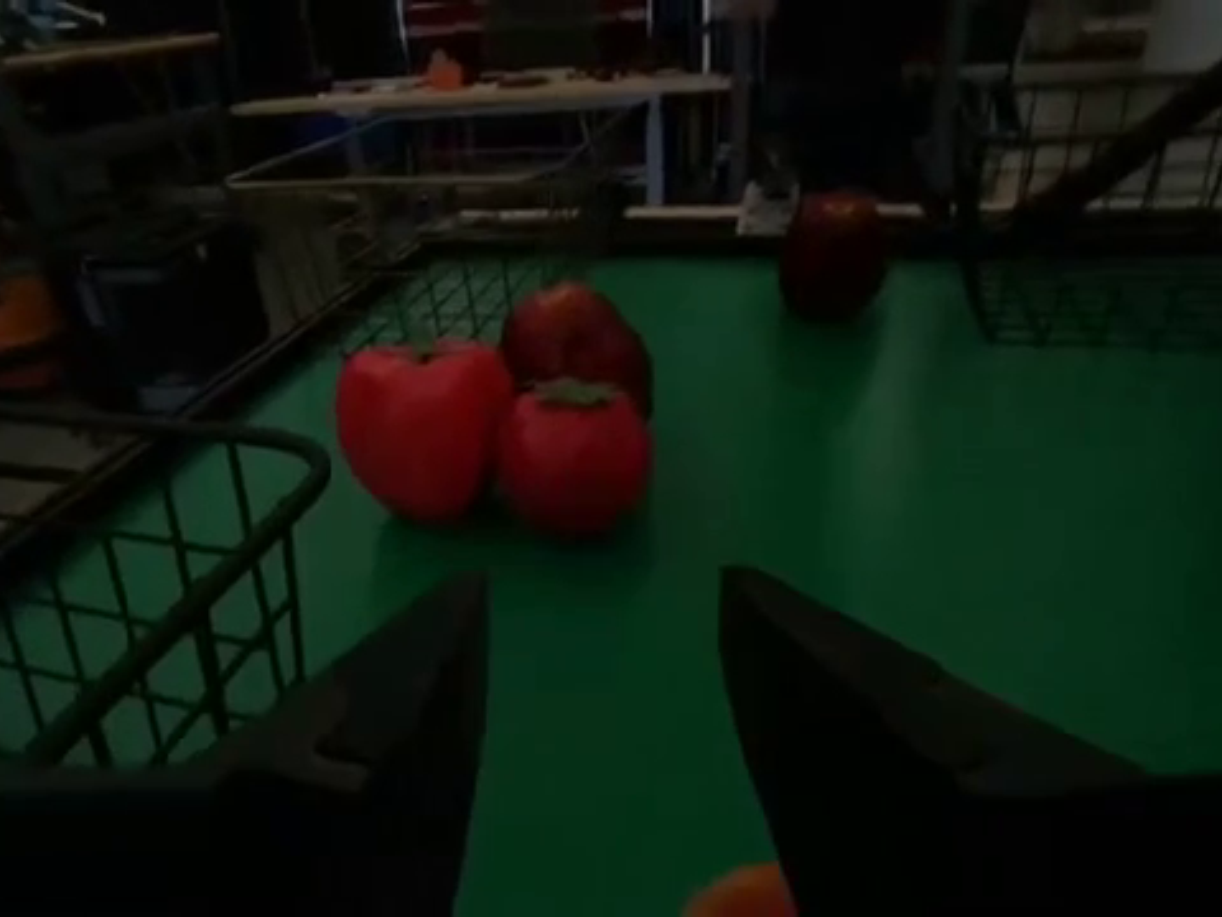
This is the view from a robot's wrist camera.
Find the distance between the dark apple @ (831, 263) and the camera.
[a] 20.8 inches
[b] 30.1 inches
[a] 20.8 inches
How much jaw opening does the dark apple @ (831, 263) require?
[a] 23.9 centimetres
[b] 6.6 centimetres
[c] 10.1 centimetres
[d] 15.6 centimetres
[b] 6.6 centimetres
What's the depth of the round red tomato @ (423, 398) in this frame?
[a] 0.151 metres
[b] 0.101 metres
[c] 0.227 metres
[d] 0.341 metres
[d] 0.341 metres
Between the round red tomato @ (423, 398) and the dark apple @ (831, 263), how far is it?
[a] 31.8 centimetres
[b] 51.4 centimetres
[a] 31.8 centimetres
